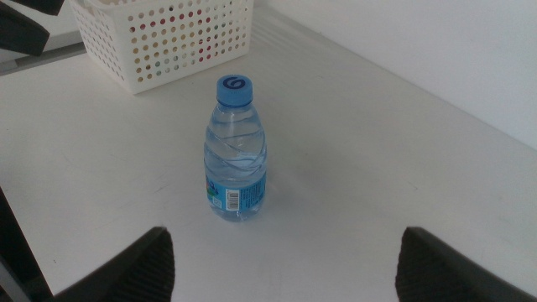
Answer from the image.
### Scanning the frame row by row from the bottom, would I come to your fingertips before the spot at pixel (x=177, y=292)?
No.

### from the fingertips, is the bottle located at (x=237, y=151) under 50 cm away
Yes.

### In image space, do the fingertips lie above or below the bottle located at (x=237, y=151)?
Below.

